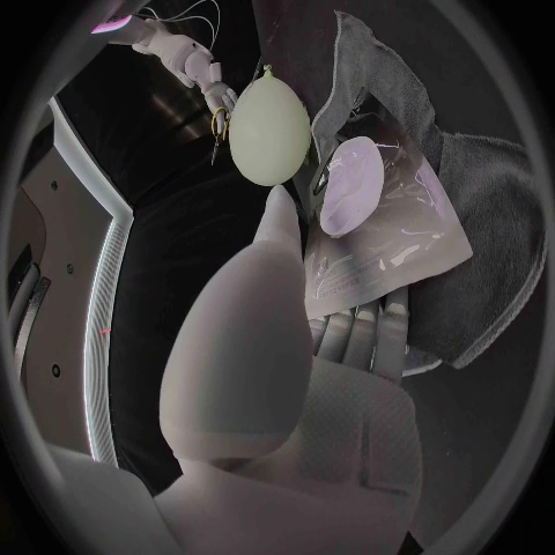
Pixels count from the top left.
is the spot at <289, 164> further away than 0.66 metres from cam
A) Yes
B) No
B
